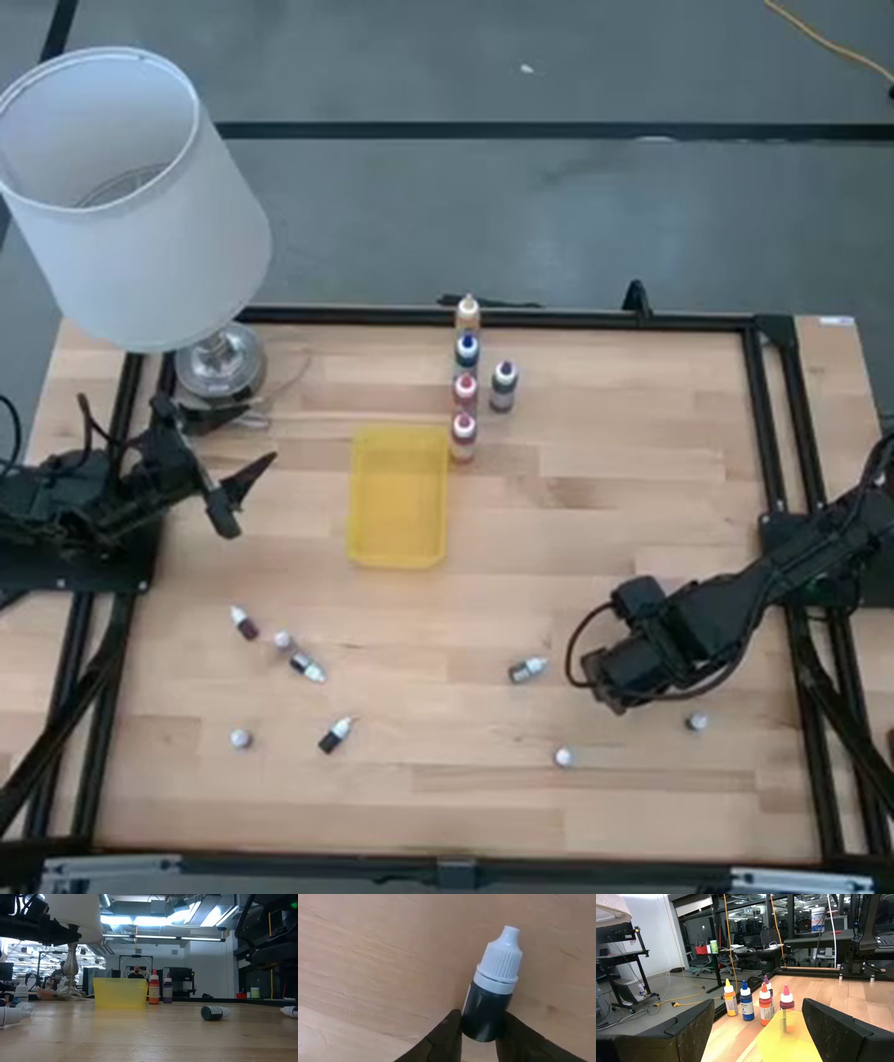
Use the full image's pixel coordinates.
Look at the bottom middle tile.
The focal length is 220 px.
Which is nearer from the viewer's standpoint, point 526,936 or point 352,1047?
point 526,936

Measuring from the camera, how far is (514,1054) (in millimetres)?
74

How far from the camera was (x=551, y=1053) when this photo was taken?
60 mm

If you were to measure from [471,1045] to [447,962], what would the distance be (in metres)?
0.049

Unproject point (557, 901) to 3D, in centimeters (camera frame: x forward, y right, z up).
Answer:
(9.6, 5.0, 3.4)

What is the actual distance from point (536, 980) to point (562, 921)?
0.030 metres

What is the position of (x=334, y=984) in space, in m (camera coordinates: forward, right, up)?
(0.113, -0.056, -0.004)

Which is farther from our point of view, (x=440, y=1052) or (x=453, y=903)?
(x=453, y=903)

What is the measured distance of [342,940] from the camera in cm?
10.6

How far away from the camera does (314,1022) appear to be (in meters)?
0.120

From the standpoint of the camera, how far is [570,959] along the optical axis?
10.4cm

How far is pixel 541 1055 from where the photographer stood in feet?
0.195

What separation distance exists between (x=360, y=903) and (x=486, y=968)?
0.206 ft

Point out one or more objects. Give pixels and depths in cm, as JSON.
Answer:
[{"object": "dark bottle", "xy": [486, 1009], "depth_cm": 9.3}]

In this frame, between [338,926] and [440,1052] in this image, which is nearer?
[440,1052]

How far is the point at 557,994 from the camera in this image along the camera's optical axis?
109mm

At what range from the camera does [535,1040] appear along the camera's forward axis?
69 millimetres
